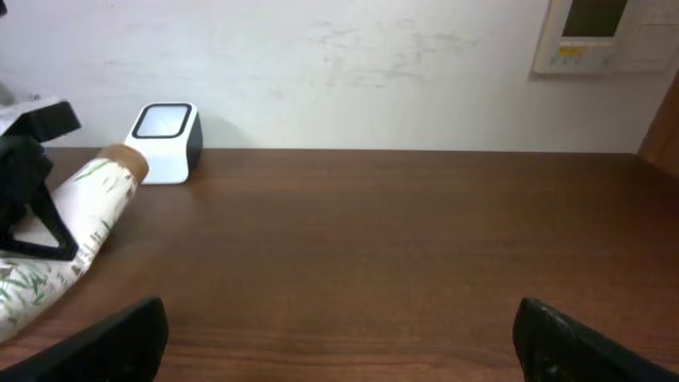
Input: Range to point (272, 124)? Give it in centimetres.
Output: 62.1 centimetres
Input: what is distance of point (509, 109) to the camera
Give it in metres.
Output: 0.615 metres
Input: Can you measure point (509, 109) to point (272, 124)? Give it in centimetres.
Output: 42.8 centimetres
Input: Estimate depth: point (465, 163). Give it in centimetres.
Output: 59.6 centimetres
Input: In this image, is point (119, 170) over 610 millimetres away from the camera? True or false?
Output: false
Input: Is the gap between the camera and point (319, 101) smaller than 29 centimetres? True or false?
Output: false
